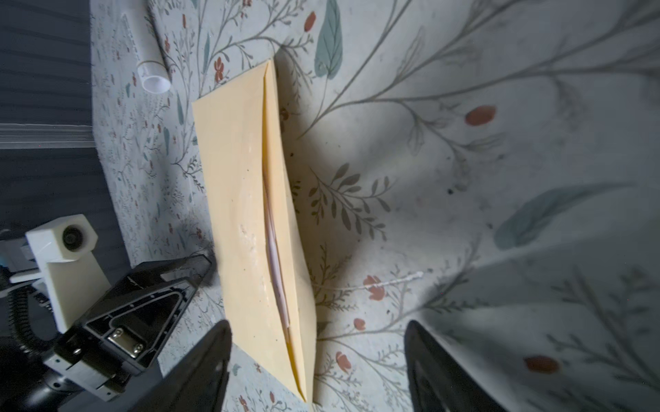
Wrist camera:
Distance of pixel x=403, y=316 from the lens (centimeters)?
10.5 centimetres.
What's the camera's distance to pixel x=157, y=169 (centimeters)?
32.5 centimetres.
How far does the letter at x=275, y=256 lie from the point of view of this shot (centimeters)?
15.1 centimetres.
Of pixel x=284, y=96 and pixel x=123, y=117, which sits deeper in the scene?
Pixel x=123, y=117.
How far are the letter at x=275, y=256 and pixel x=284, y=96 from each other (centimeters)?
9.2 centimetres.
